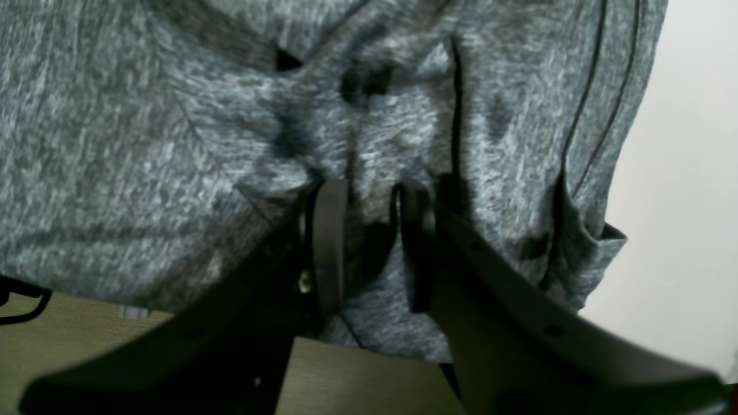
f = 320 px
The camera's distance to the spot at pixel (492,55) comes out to 0.110m.
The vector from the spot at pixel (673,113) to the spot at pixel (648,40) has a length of 0.062m.
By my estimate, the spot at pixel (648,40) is 0.125m from the camera.
